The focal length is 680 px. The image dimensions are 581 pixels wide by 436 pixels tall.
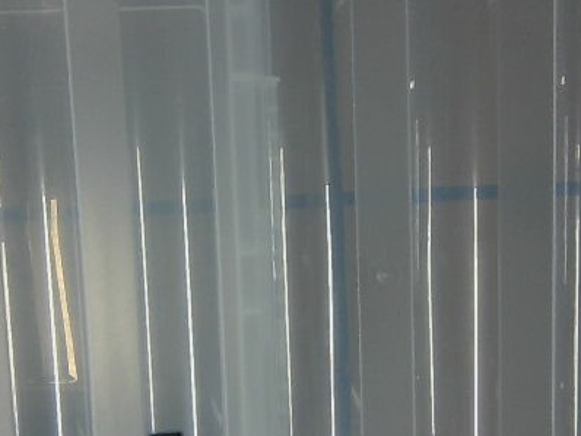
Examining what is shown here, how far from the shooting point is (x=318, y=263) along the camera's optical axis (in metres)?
0.48

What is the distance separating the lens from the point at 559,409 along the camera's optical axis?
1.579 ft

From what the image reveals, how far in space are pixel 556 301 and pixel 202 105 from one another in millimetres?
283

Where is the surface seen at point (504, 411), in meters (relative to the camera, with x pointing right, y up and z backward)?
(0.154, -0.140, -0.485)

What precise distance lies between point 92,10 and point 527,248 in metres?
0.34

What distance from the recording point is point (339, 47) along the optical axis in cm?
46.0

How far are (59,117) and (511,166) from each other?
0.31 metres

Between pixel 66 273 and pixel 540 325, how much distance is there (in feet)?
1.11

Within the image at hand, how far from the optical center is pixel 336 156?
1.542 ft

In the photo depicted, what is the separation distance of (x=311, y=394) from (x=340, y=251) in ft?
0.35

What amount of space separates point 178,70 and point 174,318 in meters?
0.17

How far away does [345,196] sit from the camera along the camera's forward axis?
1.552 ft

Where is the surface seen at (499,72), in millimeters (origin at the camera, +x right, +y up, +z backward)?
(143, 100, -454)

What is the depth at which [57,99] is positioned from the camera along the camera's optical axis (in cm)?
47.5

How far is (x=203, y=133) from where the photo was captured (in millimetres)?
470

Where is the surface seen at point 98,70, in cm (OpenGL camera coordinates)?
(-13.0, 10.1, -47.0)

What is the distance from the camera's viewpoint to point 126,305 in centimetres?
49.0

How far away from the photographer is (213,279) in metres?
0.48
